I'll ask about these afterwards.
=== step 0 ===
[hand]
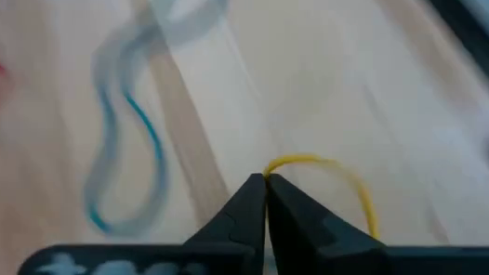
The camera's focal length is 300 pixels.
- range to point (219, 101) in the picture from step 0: 146 millimeters.
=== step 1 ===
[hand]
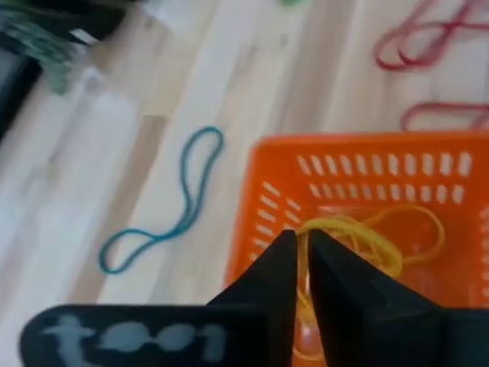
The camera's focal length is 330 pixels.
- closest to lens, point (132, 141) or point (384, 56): Point (384, 56).
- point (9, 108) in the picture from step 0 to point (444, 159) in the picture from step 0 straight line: 208 millimeters.
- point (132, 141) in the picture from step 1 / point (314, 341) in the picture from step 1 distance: 215 millimeters.
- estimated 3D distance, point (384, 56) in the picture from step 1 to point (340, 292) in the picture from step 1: 192 millimeters.
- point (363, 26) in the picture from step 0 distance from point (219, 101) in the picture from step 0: 87 millimeters.
